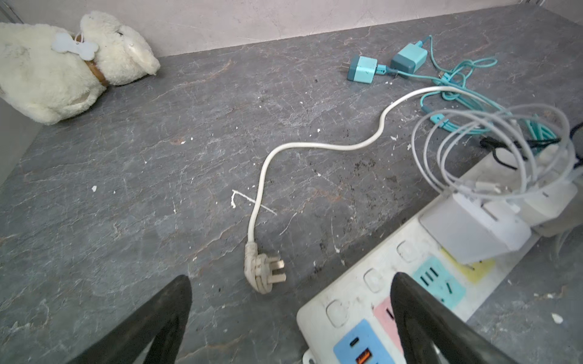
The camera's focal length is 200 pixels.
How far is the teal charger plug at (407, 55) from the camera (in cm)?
36.0
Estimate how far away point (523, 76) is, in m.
0.36
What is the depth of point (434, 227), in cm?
18.8
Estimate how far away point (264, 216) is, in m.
0.25
